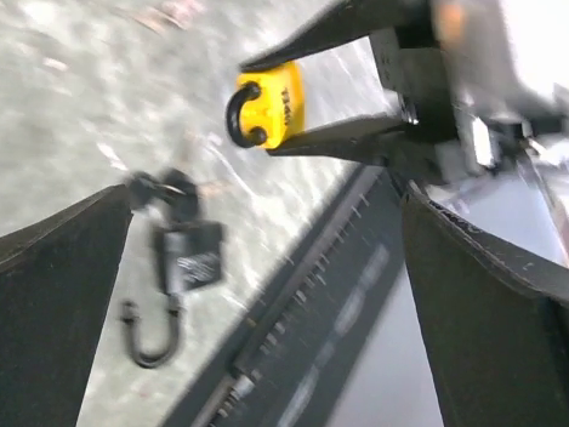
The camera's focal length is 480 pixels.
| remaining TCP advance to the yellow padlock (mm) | 103 |
